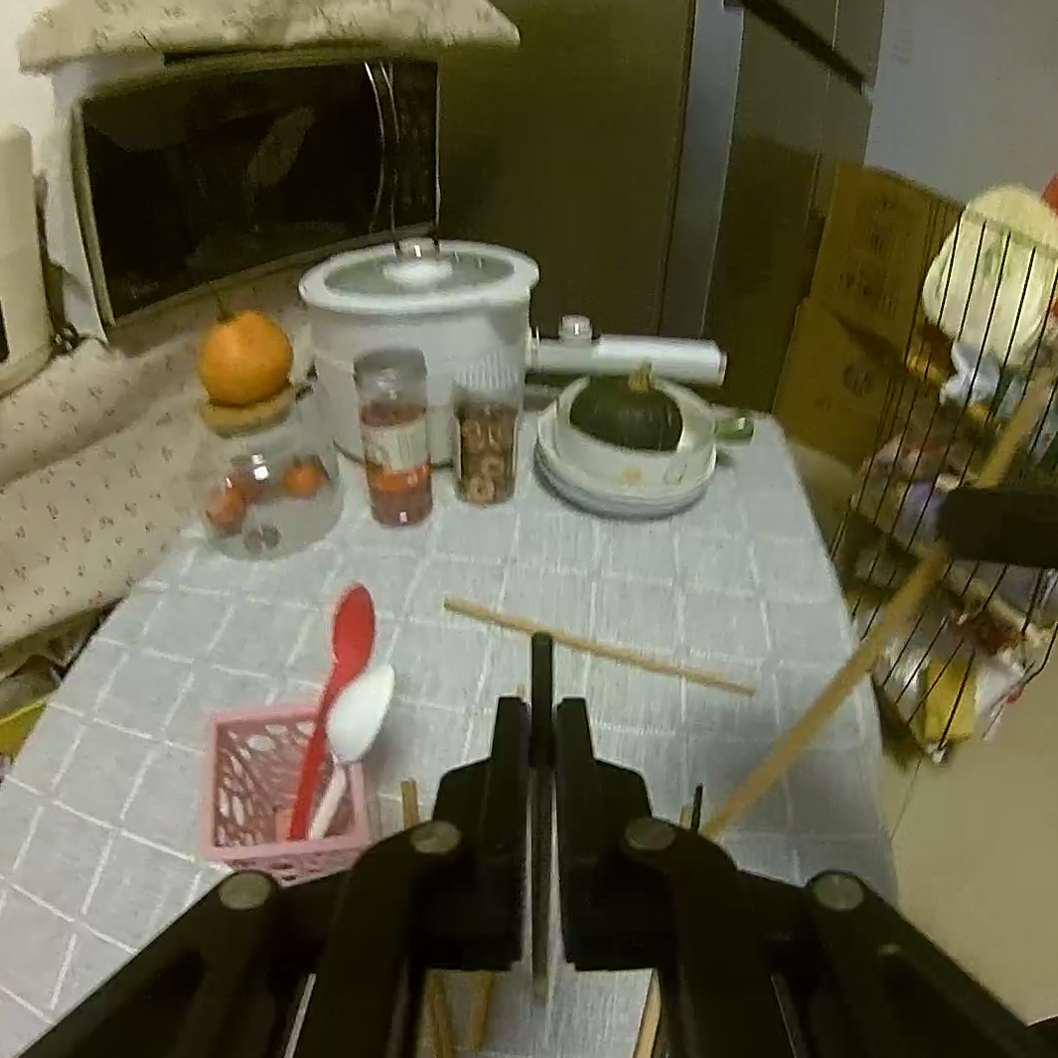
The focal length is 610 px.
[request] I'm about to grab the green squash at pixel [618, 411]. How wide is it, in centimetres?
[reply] Around 9.3 cm.
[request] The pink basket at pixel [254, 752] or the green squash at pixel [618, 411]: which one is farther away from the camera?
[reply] The green squash.
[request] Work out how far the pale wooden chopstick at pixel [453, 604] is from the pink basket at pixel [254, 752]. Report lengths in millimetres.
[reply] Around 207 mm.
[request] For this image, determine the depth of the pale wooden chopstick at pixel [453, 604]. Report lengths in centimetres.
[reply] Around 45.8 cm.
